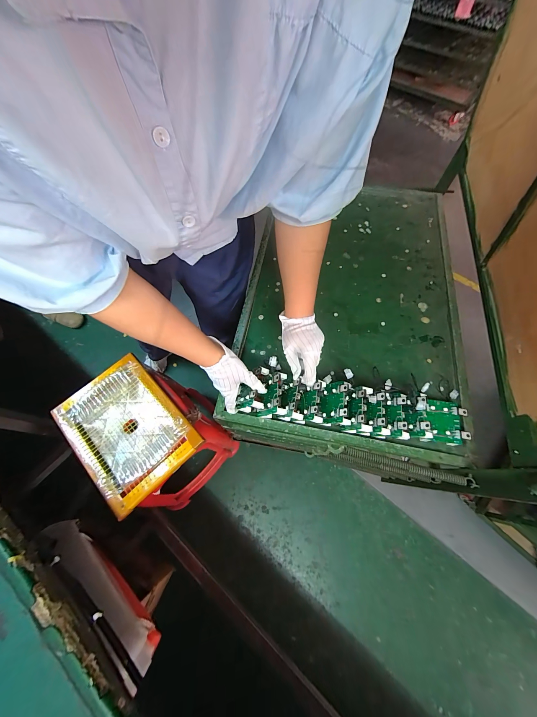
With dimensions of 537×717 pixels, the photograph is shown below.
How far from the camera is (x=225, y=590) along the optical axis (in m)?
0.770

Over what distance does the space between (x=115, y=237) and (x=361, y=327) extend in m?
0.553

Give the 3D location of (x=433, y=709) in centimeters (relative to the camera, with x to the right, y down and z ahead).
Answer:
(50.9, 107.9, 78.7)

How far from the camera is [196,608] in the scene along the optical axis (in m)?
0.863

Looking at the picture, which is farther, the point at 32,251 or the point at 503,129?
the point at 503,129

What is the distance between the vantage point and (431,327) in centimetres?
65.3

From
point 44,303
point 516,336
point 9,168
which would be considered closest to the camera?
point 9,168

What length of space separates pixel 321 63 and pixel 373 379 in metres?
0.512

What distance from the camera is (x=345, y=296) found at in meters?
0.699

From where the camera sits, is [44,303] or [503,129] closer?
[44,303]

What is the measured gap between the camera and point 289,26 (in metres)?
0.168

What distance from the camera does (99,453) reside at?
2.086 feet

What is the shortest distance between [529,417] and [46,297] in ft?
2.149

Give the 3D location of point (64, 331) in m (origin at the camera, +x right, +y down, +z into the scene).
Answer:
(-1.051, -0.141, 1.315)

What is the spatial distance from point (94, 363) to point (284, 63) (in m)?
1.387

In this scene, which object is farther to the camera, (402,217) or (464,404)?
(402,217)

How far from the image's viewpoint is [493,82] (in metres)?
0.559

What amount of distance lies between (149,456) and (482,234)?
932 mm

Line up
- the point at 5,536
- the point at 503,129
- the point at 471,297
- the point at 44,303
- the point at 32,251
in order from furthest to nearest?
the point at 471,297
the point at 503,129
the point at 5,536
the point at 44,303
the point at 32,251

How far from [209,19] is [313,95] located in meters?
0.095

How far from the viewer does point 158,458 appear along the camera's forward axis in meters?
0.621

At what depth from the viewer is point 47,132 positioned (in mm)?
161

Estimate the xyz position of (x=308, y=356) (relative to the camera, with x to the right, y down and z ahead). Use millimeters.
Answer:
(74, -4, 478)
